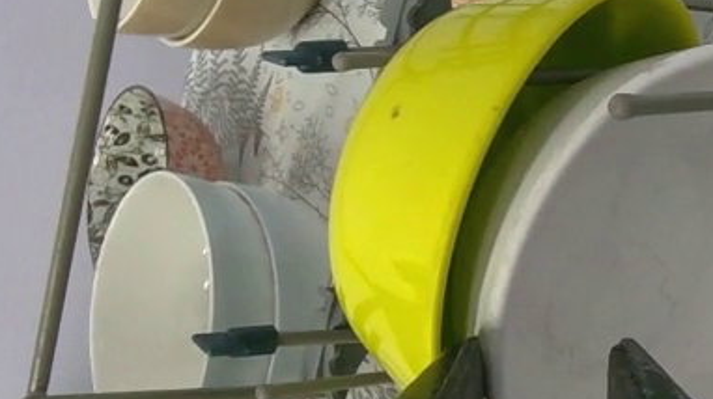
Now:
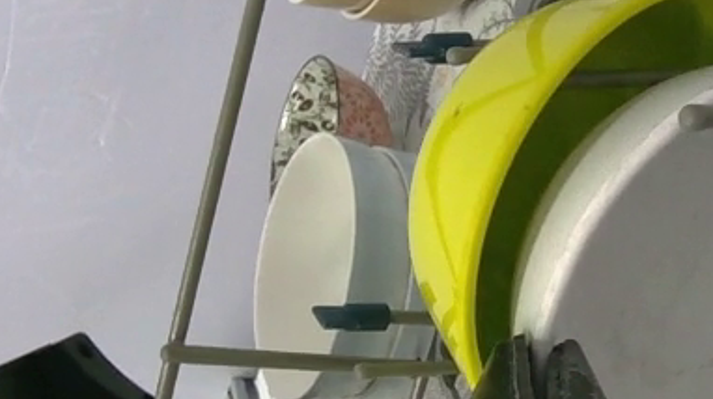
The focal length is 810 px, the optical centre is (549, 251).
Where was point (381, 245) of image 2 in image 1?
[242, 286]
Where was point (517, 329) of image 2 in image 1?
moved
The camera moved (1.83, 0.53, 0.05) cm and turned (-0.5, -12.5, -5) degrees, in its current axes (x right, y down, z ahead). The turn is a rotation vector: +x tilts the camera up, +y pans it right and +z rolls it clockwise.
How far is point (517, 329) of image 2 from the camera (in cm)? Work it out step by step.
Same point in image 1: it moved, so can't triangulate
Depth ≈ 14.3 cm
